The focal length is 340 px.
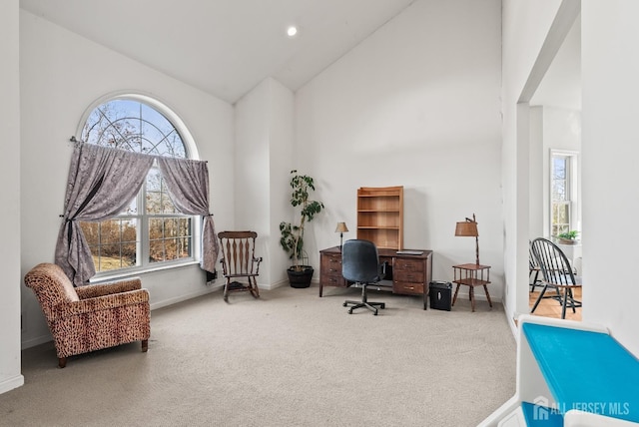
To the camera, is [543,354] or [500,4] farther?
[500,4]

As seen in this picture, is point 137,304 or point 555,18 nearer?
point 555,18

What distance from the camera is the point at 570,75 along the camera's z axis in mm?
4199

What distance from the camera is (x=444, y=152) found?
16.0ft

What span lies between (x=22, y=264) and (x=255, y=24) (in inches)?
142

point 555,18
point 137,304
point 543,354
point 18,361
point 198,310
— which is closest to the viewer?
point 543,354

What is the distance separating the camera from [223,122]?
17.7ft

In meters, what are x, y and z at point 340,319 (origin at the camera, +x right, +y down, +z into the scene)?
(0.25, 1.22, 3.85)

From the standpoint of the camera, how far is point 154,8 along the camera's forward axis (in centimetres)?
349

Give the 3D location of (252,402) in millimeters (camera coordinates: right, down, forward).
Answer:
(-439, 1234, 2193)

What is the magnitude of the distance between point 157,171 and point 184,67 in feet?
4.64

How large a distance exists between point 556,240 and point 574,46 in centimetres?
326

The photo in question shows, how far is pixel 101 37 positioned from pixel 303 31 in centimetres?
244

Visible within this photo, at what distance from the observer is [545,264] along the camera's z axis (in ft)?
11.6

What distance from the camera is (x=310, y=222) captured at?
5.77 meters

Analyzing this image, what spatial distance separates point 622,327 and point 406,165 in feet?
13.6

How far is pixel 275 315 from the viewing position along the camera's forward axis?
4.00m

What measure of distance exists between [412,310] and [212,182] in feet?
11.2

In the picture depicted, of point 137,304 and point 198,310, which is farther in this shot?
point 198,310

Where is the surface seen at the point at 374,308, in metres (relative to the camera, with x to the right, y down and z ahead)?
(0.67, 1.15, 4.07)

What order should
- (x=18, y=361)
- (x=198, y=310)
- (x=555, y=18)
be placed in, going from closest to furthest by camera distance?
(x=555, y=18) → (x=18, y=361) → (x=198, y=310)

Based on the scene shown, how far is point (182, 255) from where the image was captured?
486 cm

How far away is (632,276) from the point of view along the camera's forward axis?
1.09 meters
